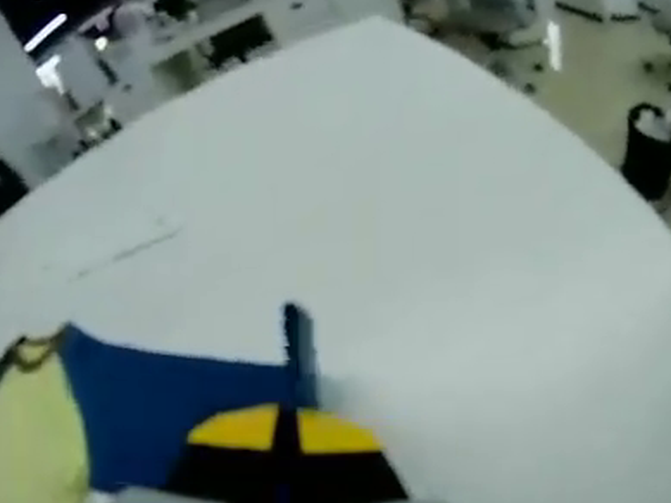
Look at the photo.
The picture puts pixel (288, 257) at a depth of 12.5 inches.
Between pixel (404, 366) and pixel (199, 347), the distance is 6.6 inches.
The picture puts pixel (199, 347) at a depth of 11.0 inches.
